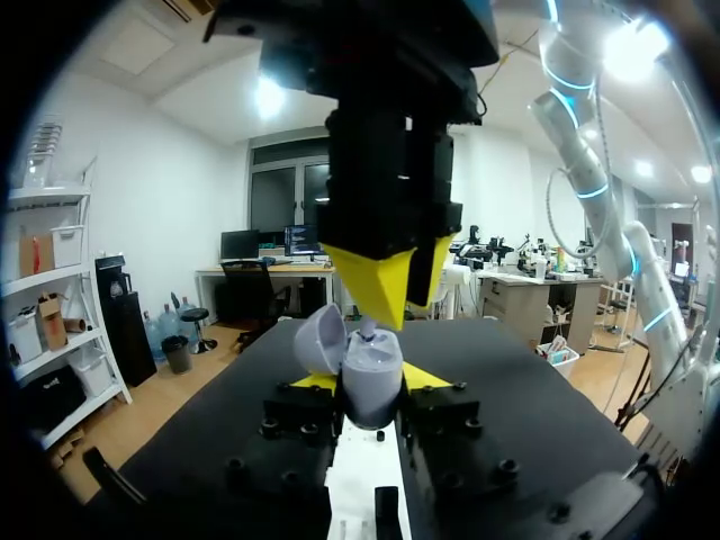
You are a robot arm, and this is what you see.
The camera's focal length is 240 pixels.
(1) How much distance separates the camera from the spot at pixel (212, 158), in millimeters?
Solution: 2204
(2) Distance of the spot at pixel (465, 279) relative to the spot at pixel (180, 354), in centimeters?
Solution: 210.6
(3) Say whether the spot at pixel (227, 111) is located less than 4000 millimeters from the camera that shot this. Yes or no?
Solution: Yes.
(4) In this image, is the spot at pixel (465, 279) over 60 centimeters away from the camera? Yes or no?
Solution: Yes.
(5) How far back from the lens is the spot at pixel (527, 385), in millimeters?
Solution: 319
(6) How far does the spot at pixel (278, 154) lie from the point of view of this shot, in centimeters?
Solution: 281.3
